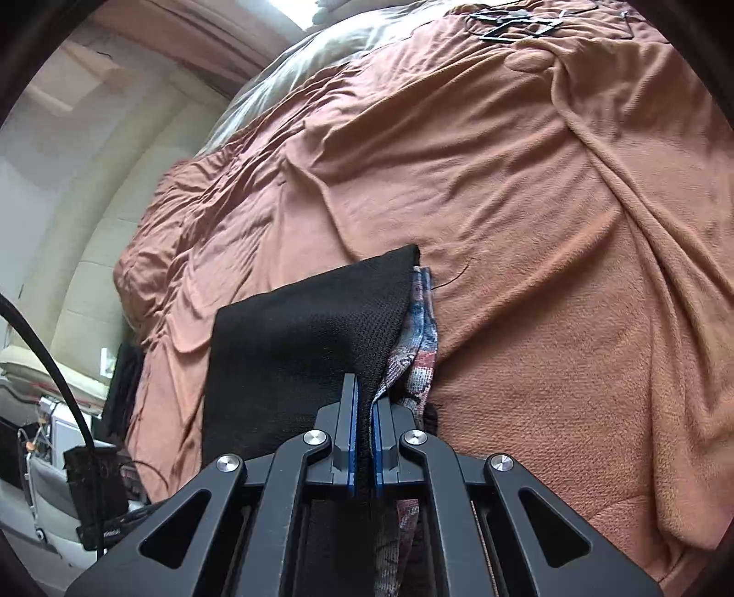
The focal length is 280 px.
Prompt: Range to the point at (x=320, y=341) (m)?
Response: That's 0.154 m.

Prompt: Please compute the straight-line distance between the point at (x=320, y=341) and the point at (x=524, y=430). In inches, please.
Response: 4.5 in

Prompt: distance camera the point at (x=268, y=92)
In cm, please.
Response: Its depth is about 67.7 cm.

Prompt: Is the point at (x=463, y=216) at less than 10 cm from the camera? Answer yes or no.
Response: No

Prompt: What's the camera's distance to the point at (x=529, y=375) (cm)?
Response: Estimated at 11.9 cm.

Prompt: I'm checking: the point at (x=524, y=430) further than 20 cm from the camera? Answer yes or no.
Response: No

